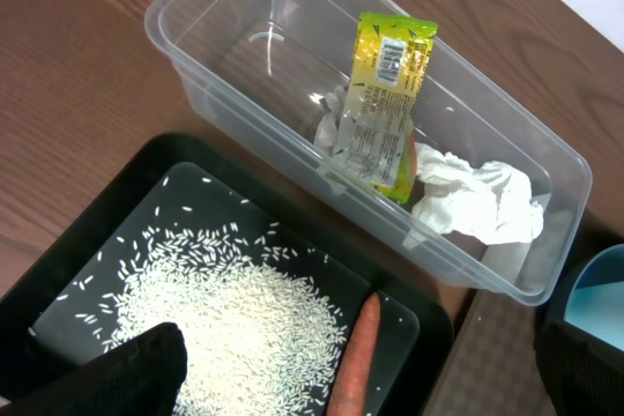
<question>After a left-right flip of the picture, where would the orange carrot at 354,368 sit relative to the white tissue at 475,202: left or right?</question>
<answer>Right.</answer>
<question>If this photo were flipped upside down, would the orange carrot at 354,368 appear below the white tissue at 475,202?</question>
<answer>No.</answer>
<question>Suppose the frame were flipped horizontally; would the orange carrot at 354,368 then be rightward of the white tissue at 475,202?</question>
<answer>Yes.</answer>
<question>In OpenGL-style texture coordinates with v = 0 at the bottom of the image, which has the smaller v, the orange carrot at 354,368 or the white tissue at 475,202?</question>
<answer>The orange carrot.</answer>
